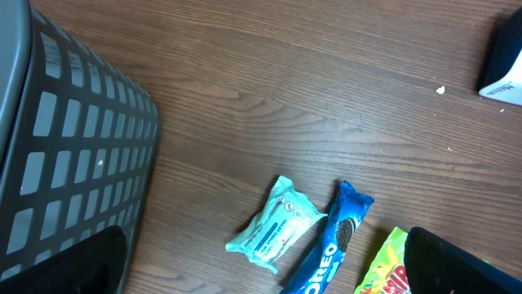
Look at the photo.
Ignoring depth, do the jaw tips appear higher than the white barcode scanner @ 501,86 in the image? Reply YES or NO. NO.
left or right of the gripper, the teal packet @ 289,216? It's right for the teal packet @ 289,216.
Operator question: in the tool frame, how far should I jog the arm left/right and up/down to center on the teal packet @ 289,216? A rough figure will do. Shift 0.04 m right and 0.17 m down.
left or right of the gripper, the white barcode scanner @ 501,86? It's right for the white barcode scanner @ 501,86.
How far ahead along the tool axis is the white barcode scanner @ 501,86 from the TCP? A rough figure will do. The white barcode scanner @ 501,86: 0.26 m.
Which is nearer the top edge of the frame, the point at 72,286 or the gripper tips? The gripper tips are nearer the top of the frame than the point at 72,286.
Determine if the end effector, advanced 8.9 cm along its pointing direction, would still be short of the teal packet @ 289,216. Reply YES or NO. YES
